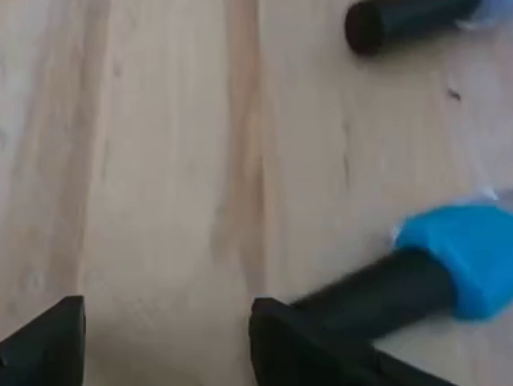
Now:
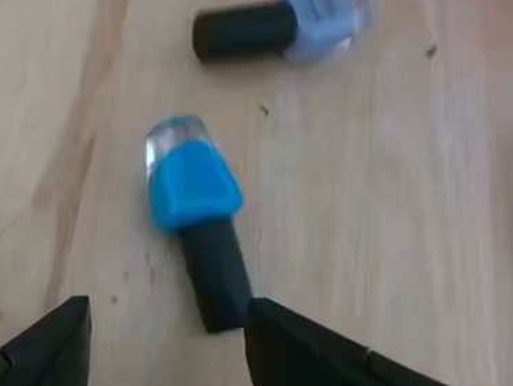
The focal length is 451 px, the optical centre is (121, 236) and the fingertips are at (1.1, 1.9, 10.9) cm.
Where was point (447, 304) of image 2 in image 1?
out of view
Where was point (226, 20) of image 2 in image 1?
out of view
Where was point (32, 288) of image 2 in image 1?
[233, 353]
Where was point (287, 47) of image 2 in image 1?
[470, 14]
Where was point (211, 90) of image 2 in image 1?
[381, 85]
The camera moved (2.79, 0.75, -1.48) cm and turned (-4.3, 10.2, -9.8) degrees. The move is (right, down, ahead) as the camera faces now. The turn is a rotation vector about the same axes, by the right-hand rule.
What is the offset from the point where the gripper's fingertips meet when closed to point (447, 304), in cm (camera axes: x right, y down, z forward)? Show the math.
Match in image 1: out of view, so can't triangulate
Estimated depth ≈ 14.0 cm
Right of the camera = (x − centre x) × depth / focal length = (447 − 121) × 14.0 / 451 = 10.1 cm
Down from the camera = (y − centre y) × depth / focal length = (304 − 236) × 14.0 / 451 = 2.1 cm
From the fingertips = (right, down, depth) − fingertips = (10.1, 2.1, 14.0) − (1.1, 1.9, 10.9) = (9.0, 0.2, 3.1) cm
Would the fingertips close on that exact spot? no
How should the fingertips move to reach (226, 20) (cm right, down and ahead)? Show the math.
Match in image 1: out of view, so can't triangulate
Estimated depth ≈ 14.4 cm
Right of the camera = (x − centre x) × depth / focal length = (226 − 121) × 14.4 / 451 = 3.4 cm
Down from the camera = (y − centre y) × depth / focal length = (20 − 236) × 14.4 / 451 = -6.9 cm
From the fingertips = (right, down, depth) − fingertips = (3.4, -6.9, 14.4) − (1.1, 1.9, 10.9) = (2.3, -8.8, 3.5) cm
Would the fingertips close on that exact spot? no
